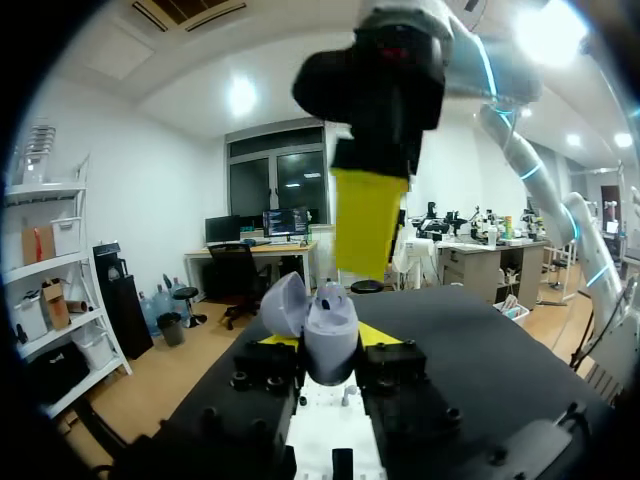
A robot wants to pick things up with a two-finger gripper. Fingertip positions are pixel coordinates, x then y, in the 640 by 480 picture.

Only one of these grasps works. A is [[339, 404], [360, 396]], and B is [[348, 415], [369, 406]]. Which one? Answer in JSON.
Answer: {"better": "A", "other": "misses"}

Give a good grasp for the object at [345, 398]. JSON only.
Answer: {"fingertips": [[339, 394], [359, 406]]}

